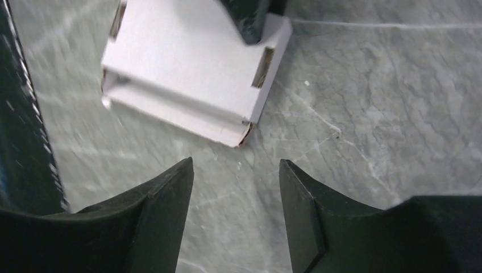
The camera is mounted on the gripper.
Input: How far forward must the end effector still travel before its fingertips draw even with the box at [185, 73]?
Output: about 0.073m
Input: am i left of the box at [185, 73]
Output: no
